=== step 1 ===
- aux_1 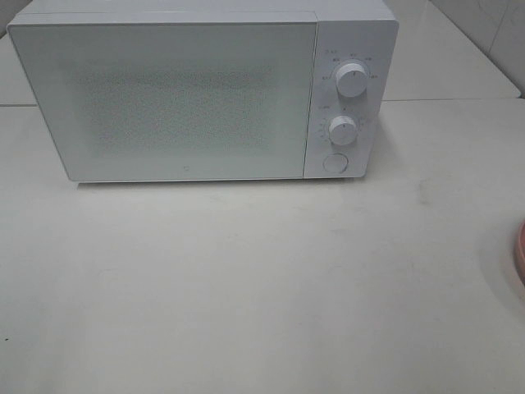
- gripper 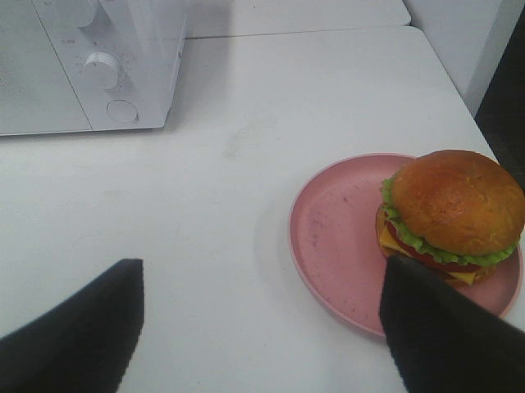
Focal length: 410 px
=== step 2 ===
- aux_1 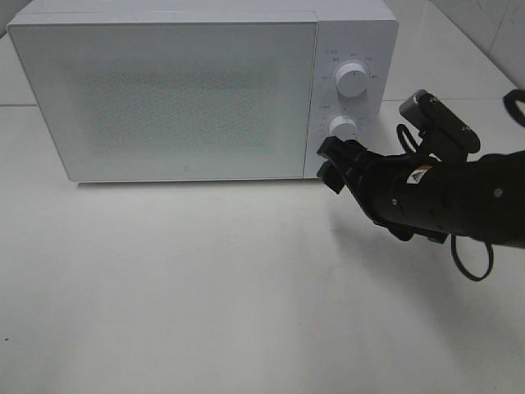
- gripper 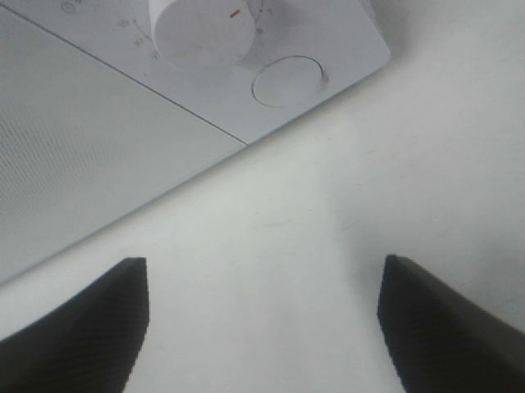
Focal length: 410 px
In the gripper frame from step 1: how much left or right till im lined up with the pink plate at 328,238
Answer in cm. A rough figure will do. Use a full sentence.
Taken left-right from the claw, the pink plate at 328,238 is located 7 centimeters to the right.
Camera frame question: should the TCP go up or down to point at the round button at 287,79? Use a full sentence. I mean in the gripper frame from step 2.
In the camera picture, the vertical way to aim at the round button at 287,79 is up.
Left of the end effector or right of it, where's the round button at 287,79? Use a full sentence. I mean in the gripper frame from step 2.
Relative to the gripper, the round button at 287,79 is on the right.
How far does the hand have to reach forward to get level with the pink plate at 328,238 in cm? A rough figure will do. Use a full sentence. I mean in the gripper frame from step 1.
The approach-axis offset between the TCP and the pink plate at 328,238 is 27 centimeters.
